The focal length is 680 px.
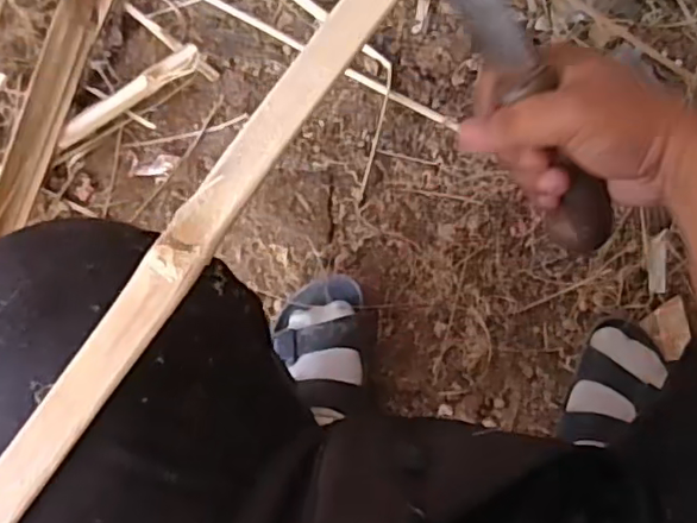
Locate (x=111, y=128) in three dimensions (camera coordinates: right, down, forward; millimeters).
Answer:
(-277, -164, 878)

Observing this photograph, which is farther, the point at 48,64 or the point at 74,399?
the point at 48,64

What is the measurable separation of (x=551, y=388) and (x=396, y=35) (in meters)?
0.476

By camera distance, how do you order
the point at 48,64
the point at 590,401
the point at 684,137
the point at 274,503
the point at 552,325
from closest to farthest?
the point at 684,137 → the point at 274,503 → the point at 590,401 → the point at 552,325 → the point at 48,64

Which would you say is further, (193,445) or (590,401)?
(590,401)

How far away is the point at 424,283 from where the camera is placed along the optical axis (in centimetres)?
79.2

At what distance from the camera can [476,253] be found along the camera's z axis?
0.791 metres

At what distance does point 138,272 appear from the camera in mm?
352

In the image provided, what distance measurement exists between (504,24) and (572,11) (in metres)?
0.557

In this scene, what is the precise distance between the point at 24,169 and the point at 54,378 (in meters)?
0.560

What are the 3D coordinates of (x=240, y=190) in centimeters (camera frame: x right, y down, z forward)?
(-4.8, -3.5, 33.7)

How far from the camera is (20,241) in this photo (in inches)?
15.56

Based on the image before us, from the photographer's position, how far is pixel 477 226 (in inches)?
31.39

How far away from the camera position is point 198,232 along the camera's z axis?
339mm

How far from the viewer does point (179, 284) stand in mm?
334

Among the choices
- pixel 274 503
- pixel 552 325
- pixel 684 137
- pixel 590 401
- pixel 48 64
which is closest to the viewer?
pixel 684 137

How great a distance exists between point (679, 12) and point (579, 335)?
44.7 cm

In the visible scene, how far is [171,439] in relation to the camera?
14.39 inches

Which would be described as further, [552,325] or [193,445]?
[552,325]

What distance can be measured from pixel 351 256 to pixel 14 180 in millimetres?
386

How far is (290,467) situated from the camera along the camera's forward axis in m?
0.361

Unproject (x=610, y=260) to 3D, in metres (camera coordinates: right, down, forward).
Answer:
(0.307, 0.000, 0.751)

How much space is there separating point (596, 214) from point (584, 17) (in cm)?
53.2
